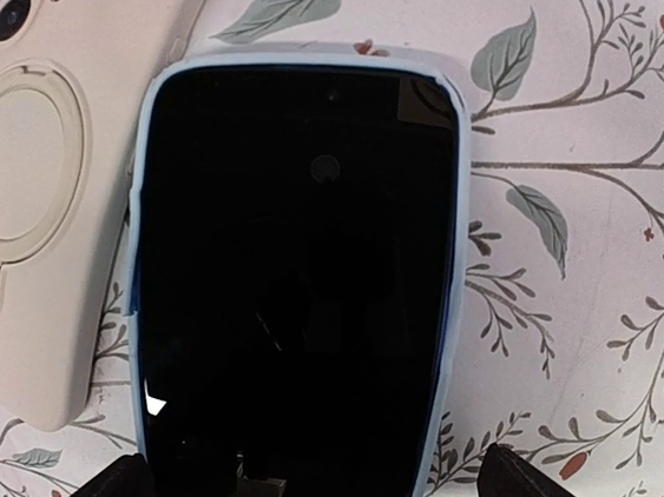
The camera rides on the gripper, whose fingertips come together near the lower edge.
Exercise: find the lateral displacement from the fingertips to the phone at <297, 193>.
4 millimeters left

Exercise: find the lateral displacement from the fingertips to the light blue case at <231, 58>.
19 millimeters left

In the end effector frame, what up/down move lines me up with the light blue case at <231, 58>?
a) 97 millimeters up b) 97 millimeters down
a

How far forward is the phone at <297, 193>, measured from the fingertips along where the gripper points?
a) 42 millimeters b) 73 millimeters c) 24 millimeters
c

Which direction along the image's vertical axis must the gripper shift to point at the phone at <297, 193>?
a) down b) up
b

